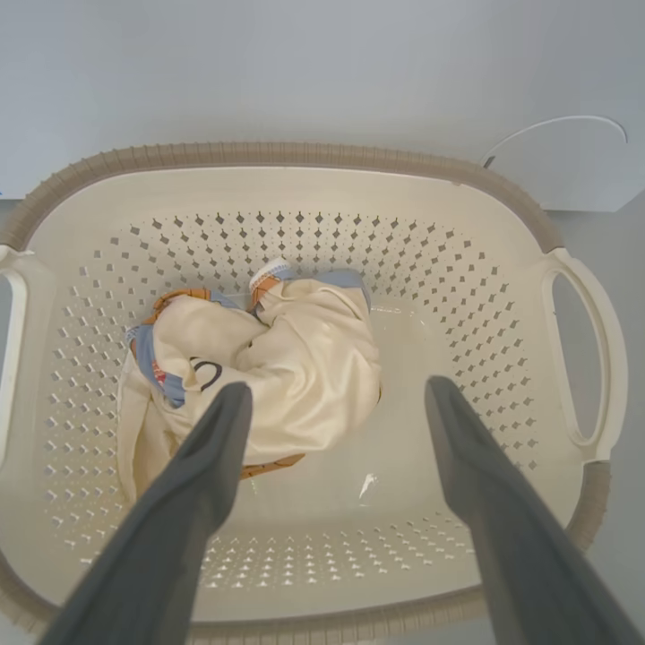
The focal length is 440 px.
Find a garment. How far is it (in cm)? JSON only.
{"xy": [293, 346], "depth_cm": 23.0}
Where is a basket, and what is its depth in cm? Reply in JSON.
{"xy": [337, 561], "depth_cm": 23.4}
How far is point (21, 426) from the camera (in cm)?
19.0
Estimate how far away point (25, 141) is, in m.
0.255
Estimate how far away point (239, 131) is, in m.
0.262
